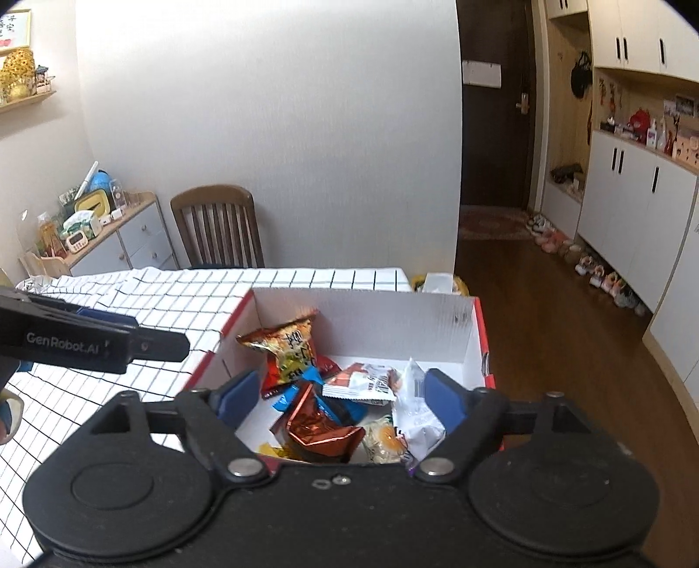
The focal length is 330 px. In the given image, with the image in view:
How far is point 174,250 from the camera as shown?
49.79 inches

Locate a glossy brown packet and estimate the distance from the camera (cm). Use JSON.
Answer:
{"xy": [317, 426], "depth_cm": 25.7}

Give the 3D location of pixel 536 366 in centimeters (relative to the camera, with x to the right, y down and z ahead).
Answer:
(81.0, 28.5, 117.1)

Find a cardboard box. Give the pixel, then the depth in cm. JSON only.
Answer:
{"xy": [363, 316], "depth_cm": 35.6}

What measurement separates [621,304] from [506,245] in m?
0.90

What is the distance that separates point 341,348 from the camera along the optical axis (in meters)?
0.39

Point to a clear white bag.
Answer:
(417, 415)

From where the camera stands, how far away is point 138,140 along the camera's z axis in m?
0.99

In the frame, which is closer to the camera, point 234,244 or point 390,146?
point 390,146

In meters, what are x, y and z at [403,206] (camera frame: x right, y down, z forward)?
(0.215, -0.325, 1.114)

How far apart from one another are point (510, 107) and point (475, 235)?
111.3 cm

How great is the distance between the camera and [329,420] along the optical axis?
10.79 inches

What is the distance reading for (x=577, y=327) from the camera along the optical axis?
131.0 centimetres

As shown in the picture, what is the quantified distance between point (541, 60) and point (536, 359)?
86.23 inches

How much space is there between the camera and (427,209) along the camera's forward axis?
1112mm

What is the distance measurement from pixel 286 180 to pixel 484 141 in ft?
6.10

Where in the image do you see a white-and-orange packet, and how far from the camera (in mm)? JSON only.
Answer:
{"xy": [363, 382], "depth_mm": 297}

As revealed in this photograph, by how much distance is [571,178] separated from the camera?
1864 millimetres

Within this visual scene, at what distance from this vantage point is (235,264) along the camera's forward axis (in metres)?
1.23

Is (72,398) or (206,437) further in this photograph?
(72,398)

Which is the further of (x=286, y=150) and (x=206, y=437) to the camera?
(x=286, y=150)
